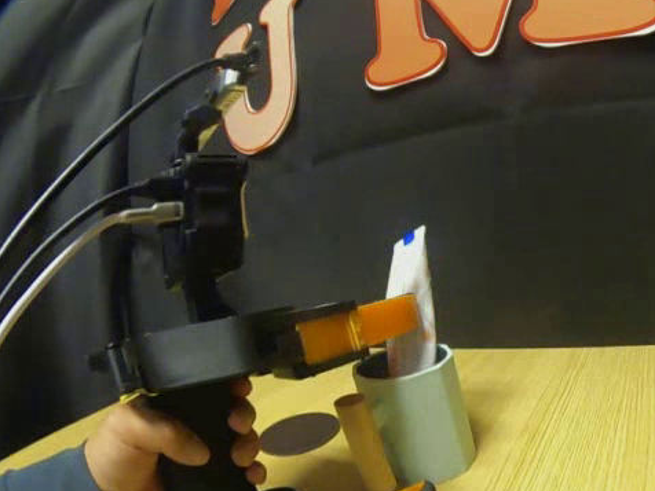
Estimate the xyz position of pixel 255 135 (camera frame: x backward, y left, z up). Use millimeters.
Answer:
(-735, 139, 207)

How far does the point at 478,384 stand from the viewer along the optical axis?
0.443 metres

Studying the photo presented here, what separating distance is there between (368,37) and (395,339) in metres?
0.437

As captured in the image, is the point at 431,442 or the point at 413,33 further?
the point at 413,33

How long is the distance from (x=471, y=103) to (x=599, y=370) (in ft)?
1.194

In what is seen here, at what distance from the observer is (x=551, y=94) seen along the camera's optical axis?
15.17 inches

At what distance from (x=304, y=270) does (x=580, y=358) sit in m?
0.458

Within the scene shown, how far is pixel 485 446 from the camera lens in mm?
314

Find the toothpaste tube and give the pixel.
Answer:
(409,275)

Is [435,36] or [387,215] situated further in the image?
[387,215]

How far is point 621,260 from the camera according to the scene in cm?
38.3

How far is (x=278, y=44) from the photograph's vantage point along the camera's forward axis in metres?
0.647

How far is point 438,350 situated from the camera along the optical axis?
31.8cm

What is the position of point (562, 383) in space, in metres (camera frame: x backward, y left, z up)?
(-0.380, -0.232, -0.161)

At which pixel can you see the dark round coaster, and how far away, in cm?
(300, 433), 43.6 cm

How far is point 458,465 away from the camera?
285 mm

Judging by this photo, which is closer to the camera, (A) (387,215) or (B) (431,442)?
(B) (431,442)

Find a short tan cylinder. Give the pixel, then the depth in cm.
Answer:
(366, 442), 26.2 cm

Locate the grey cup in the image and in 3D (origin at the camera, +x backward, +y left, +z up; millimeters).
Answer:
(421, 420), at (-280, -58, -136)

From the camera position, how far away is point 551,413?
32.9cm

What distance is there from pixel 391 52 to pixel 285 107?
212 millimetres
